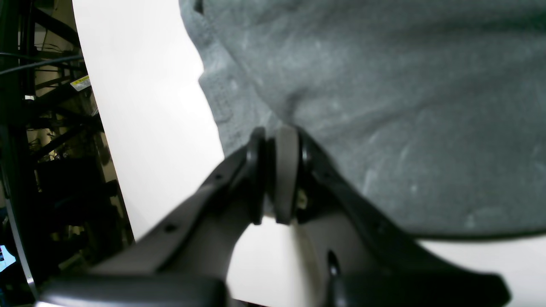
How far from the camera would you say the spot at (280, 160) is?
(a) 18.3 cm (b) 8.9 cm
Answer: b
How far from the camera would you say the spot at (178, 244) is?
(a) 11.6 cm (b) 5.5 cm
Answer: b
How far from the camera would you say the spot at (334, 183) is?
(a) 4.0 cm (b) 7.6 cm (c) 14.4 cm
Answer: b
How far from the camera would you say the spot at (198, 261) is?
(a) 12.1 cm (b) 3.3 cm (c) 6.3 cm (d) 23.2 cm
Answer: c
